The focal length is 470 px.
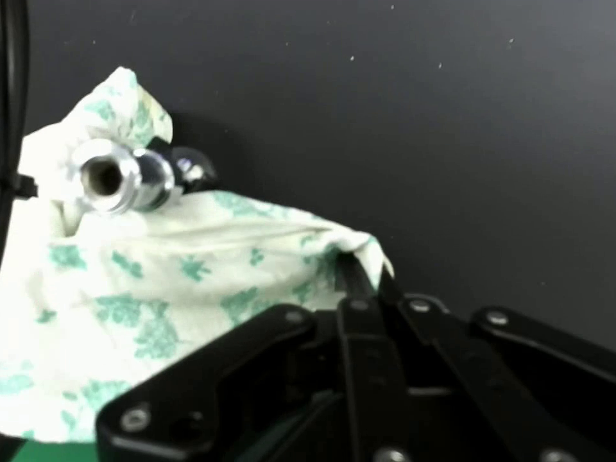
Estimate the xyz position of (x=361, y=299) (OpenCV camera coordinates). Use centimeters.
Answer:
(1.5, 1.9, 13.1)

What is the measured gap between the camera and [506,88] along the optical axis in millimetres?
254

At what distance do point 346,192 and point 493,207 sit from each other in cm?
8.3

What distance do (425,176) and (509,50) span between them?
0.075 metres

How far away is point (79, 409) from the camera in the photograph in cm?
15.2

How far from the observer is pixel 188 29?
0.264 meters

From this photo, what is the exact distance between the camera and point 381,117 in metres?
0.267

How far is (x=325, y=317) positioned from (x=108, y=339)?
76mm

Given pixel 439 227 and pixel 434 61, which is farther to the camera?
pixel 439 227

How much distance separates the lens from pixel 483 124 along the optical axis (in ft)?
0.856

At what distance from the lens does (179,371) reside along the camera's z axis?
0.096m

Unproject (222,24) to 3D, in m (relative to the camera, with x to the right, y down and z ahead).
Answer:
(-0.048, -0.116, 0.261)

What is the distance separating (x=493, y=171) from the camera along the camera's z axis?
0.880 ft

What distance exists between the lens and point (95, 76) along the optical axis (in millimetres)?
280

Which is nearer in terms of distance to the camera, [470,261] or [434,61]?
[434,61]

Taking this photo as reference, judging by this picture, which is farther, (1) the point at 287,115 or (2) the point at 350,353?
(1) the point at 287,115

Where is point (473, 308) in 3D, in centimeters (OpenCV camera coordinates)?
(10.1, 4.8, 29.6)

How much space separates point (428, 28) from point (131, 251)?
19.1 centimetres

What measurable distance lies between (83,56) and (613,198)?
312mm

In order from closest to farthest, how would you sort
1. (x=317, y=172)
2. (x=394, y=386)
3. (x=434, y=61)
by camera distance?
(x=394, y=386), (x=434, y=61), (x=317, y=172)

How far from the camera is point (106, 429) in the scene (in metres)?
0.078

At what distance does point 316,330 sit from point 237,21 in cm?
20.2

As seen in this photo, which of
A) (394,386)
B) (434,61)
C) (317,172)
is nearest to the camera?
(394,386)
